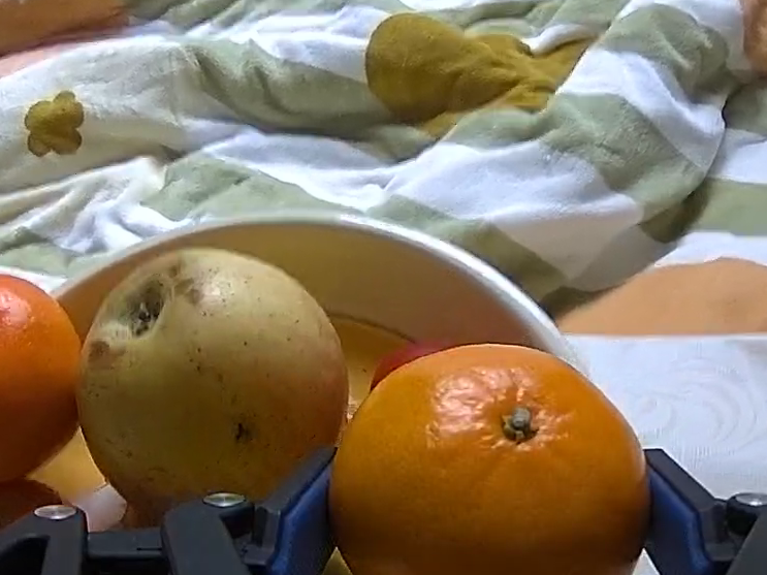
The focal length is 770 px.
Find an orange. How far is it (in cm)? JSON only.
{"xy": [486, 482], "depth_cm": 10.5}
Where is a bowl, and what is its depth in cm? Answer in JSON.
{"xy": [378, 277], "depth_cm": 22.3}
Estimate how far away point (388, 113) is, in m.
0.589
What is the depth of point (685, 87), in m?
0.551
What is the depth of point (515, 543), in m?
0.103
